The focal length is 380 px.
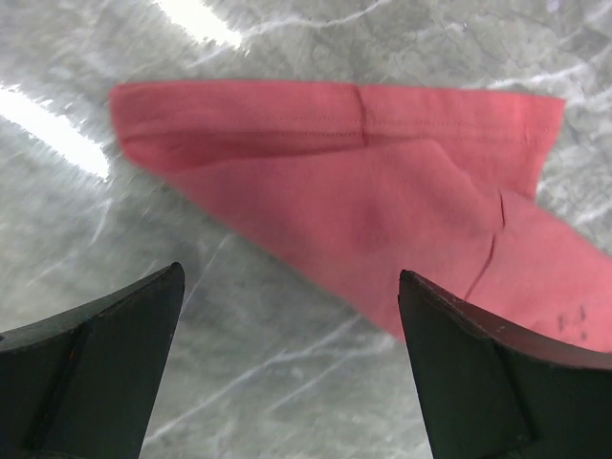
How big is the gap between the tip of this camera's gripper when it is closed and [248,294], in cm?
3.9

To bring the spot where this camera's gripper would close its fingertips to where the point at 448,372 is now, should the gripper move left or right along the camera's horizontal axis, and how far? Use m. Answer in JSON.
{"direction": "right", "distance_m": 0.043}

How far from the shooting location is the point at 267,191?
0.159 m

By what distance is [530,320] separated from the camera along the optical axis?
8.02 inches

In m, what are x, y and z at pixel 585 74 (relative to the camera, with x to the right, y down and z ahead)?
(0.137, -0.077, 0.181)

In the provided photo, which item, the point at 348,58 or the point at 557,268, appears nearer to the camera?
the point at 348,58

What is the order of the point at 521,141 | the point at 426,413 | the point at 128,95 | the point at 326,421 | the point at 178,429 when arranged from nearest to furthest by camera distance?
the point at 426,413 → the point at 128,95 → the point at 521,141 → the point at 178,429 → the point at 326,421

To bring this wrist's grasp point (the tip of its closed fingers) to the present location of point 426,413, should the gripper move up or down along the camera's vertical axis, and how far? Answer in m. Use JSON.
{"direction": "down", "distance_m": 0.038}

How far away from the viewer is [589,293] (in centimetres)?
21.0

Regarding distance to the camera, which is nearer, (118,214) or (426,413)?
(426,413)

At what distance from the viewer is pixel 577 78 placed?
18.1 centimetres

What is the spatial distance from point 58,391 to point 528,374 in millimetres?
89

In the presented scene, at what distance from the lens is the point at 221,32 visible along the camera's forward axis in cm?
13.6

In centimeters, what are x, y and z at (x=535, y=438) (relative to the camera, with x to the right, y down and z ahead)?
(4.0, 3.6, 6.4)

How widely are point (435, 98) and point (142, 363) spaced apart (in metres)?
0.156

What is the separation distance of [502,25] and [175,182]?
0.155m

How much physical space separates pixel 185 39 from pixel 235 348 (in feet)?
0.460

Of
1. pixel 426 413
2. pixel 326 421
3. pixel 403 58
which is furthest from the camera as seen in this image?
pixel 326 421

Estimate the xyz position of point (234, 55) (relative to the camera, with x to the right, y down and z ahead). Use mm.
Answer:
(-26, -66, 140)

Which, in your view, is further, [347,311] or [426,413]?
[347,311]

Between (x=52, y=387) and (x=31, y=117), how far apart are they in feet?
0.338

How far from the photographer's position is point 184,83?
5.44 inches

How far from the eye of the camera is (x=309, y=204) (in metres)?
0.165

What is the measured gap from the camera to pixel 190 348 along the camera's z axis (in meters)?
0.183

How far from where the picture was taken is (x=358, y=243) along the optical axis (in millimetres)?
177

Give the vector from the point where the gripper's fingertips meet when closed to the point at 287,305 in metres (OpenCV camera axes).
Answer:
(-0.003, 0.019, 0.038)
